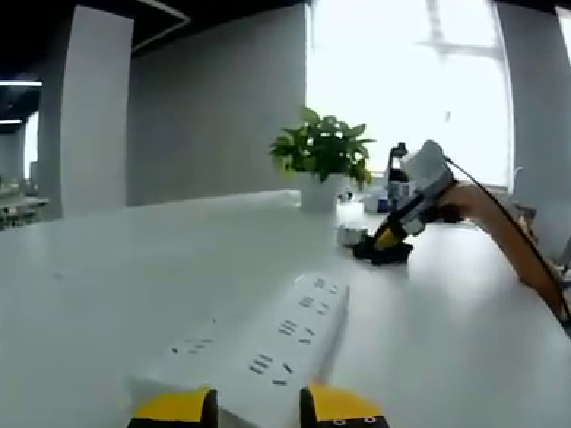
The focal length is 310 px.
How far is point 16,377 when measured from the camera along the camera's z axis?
0.120 meters

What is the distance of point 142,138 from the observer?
3.097 m

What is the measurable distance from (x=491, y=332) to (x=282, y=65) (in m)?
2.668

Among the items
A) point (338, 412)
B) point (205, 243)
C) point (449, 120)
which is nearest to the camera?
point (338, 412)

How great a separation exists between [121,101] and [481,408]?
3.272 m

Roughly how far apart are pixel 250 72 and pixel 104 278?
8.682 ft

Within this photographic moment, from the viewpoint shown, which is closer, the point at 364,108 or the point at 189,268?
the point at 189,268

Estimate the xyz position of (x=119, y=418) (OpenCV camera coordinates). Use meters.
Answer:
(-0.086, 0.108, 0.118)

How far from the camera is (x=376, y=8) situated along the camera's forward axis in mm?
2124

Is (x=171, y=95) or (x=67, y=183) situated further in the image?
(x=171, y=95)

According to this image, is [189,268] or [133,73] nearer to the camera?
[189,268]

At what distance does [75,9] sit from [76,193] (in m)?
1.860

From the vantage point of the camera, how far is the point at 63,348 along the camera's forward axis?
0.170m

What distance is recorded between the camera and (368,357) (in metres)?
0.204

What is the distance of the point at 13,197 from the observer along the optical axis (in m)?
2.009

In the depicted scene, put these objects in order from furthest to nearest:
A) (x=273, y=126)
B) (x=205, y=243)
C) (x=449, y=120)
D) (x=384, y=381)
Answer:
1. (x=273, y=126)
2. (x=449, y=120)
3. (x=205, y=243)
4. (x=384, y=381)

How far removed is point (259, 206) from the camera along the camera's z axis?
1.070 m

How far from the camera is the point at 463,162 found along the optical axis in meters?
2.031

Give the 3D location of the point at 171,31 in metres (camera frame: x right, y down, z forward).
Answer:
(-1.146, -1.999, 2.716)

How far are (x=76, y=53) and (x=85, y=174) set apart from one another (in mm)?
1200

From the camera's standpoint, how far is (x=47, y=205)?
230.5 cm

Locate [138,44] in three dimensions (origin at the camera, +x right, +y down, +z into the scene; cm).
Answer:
(-157.2, -195.2, 277.6)

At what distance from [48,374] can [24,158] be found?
17.614 feet
